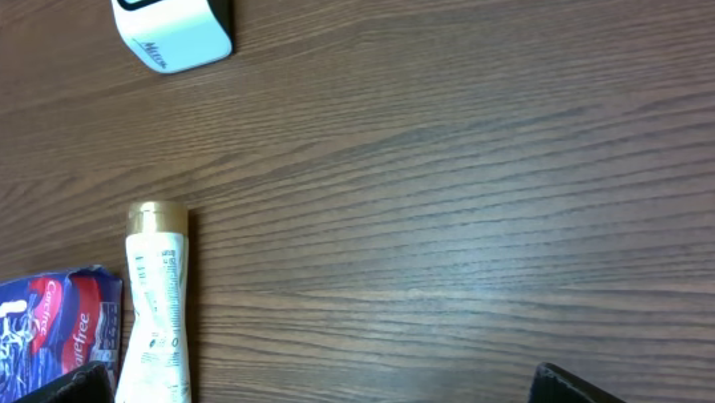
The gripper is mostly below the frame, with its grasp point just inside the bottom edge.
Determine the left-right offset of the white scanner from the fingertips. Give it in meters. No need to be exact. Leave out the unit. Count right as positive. -0.12
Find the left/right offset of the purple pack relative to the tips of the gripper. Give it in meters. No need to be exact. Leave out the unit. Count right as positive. -0.21
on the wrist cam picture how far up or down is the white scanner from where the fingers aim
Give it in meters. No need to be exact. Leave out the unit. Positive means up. +0.08
